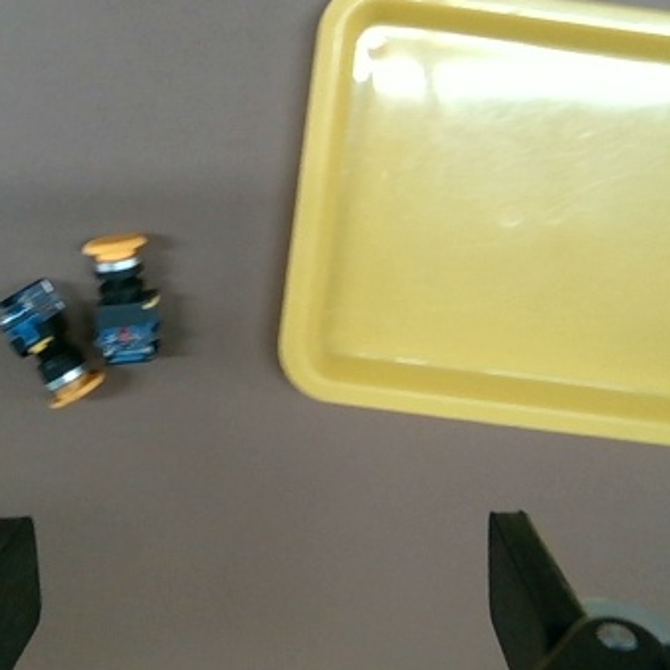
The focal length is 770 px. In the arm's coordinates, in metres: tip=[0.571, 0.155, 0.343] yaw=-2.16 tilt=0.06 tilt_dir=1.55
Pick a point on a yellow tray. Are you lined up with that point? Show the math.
Yellow tray: at (528, 399)
Where the gripper would land: (316, 268)
Gap right in the image: about 0.135 m
Gap up in the image: about -0.088 m
Image right, in the arm's axes = (cos(yaw), sin(yaw)) = (cos(-2.16), sin(-2.16)) = (-0.556, -0.831)
Image up, in the arm's axes = (-sin(yaw), cos(yaw)) = (0.831, -0.556)
Move = gap right * image right + gap up * image up = 0.135 * (-0.556, -0.831) + (-0.088) * (0.831, -0.556) = (-0.148, -0.063) m
Goal = tip + move = (0.571, 0.155) + (-0.148, -0.063) = (0.423, 0.092) m
Distance to move = sqrt((-0.148)^2 + (-0.063)^2) = 0.161 m
Lined up (within 0.02 m)? 0.161 >= 0.02, so no
